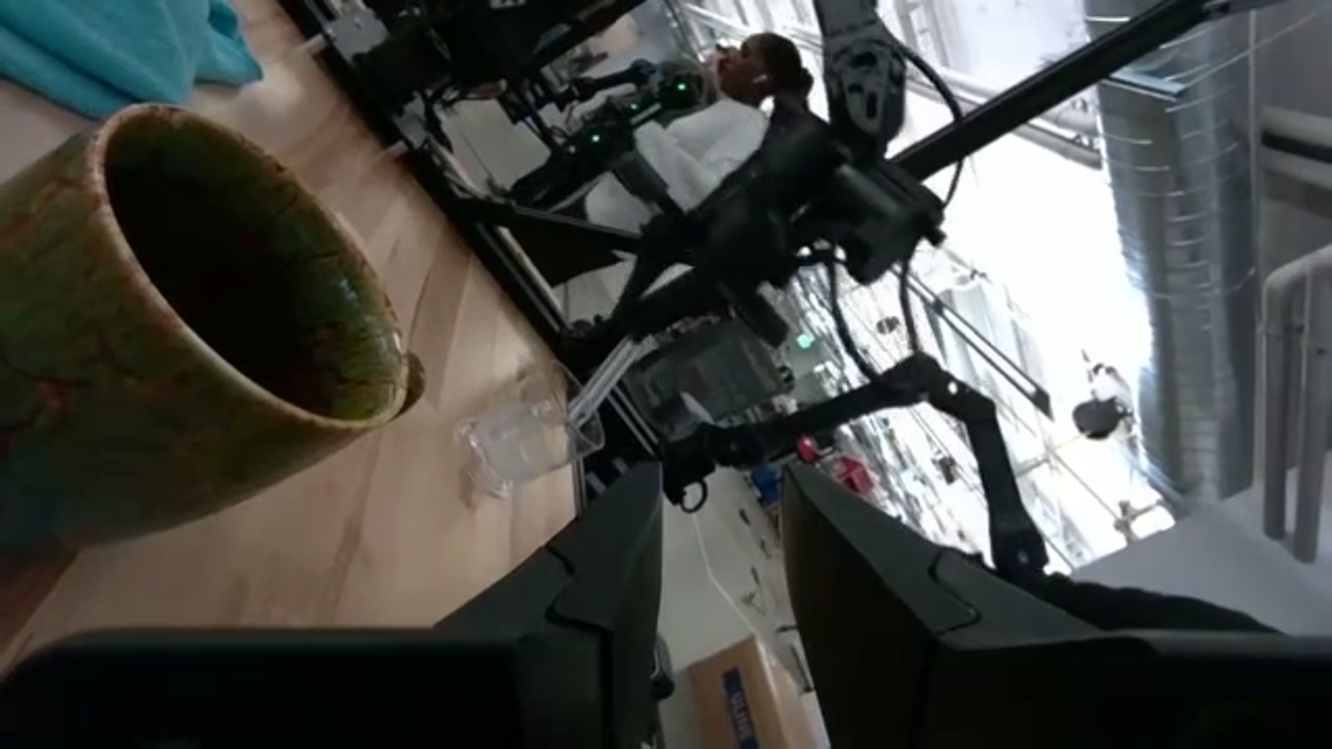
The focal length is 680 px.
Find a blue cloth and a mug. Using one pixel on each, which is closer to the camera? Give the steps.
Blue cloth: at (105, 55), depth ≈ 31.6 cm
Mug: at (205, 360), depth ≈ 14.7 cm
Comparison: 14.7 < 31.6
Closer to the camera: mug
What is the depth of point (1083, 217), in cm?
355.3
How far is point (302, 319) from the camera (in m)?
0.235
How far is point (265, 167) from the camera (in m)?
0.209
